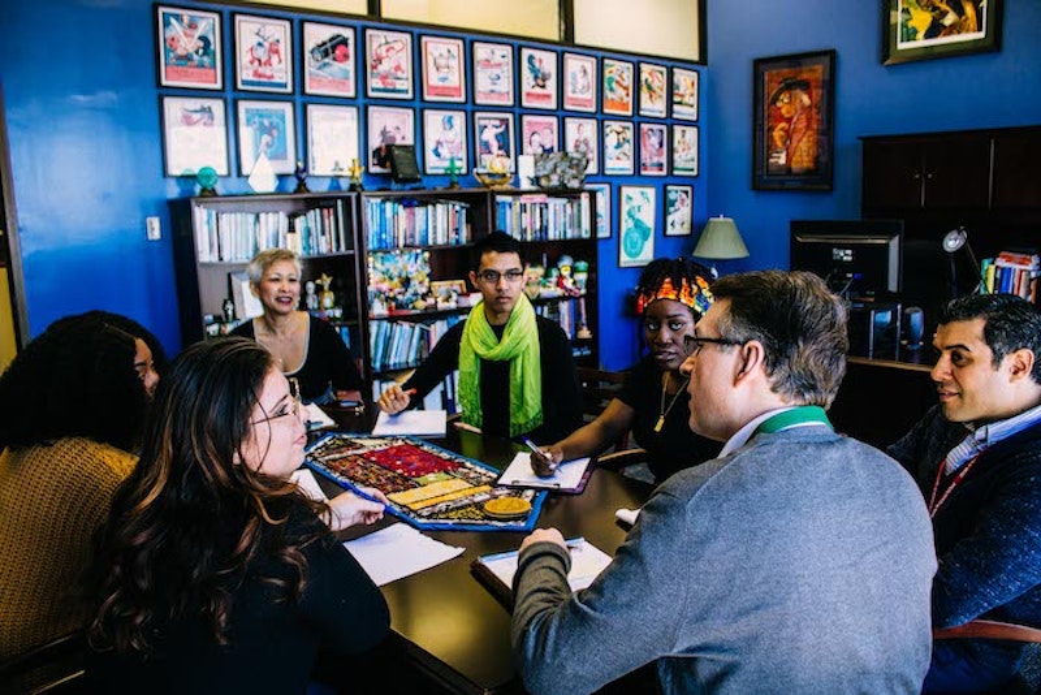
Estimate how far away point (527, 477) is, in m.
2.490
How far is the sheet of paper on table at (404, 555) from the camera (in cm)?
201.0
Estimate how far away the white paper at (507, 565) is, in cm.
189.3
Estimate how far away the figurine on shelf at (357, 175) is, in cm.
507.4
